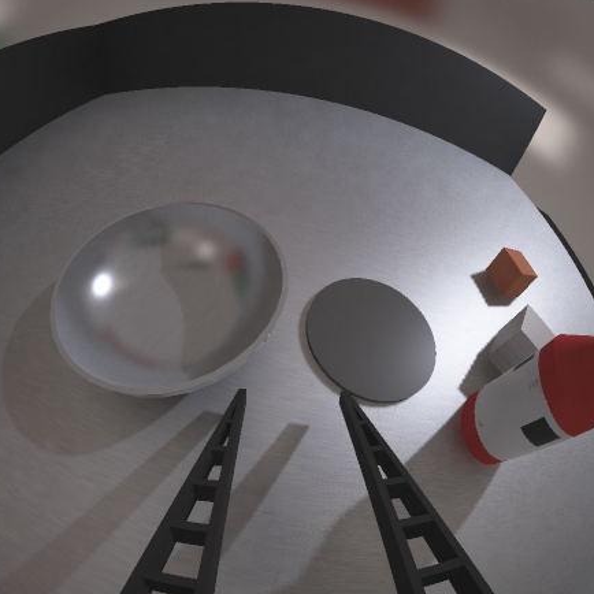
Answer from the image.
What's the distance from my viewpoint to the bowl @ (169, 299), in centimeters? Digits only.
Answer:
17.9
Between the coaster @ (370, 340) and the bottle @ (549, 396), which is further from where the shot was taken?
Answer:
coaster
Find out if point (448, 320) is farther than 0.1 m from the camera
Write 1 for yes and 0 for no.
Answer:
1
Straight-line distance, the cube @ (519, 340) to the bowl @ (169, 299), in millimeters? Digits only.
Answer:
262
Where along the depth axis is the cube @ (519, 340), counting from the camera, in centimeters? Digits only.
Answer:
17.4
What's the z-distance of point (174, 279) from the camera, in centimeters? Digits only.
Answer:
18.9
